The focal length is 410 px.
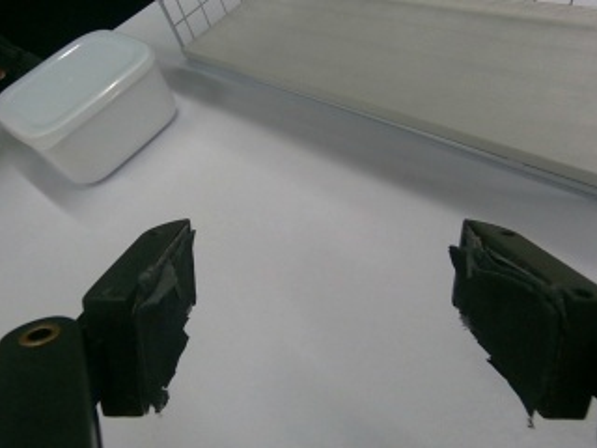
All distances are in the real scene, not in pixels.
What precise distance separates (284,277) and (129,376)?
0.574 ft

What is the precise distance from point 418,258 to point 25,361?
201 millimetres

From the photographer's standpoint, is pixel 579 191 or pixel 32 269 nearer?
pixel 579 191

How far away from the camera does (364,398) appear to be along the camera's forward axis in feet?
0.64

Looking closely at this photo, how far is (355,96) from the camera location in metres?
0.30

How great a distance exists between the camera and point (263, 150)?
31.2 cm

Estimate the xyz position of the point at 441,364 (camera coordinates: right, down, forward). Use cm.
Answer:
(6.8, 6.7, 19.4)

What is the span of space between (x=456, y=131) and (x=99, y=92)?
0.841ft

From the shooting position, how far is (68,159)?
30.8 cm

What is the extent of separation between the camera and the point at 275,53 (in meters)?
0.36

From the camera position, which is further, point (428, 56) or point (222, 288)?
point (428, 56)

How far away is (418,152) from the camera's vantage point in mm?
274

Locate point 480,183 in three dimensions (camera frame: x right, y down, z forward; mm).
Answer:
(110, -24, 247)

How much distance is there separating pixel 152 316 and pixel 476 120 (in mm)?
246

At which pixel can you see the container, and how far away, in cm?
(86, 99), 29.8 cm

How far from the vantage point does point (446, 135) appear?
0.864 feet

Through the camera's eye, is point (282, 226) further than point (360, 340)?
Yes

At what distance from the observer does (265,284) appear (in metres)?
0.24
